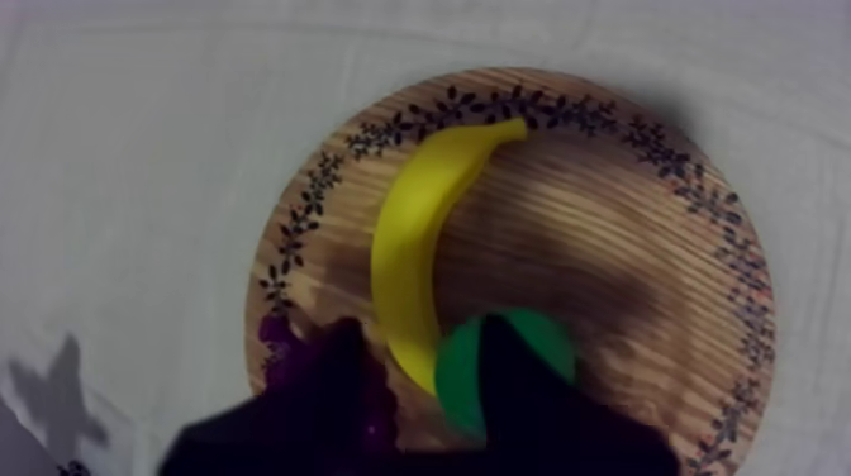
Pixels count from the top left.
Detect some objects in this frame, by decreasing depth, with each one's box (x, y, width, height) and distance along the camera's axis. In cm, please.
- round wooden plate: [246, 68, 529, 408], 24.3 cm
- yellow banana: [371, 118, 156, 276], 23.7 cm
- green ball: [434, 309, 142, 130], 21.4 cm

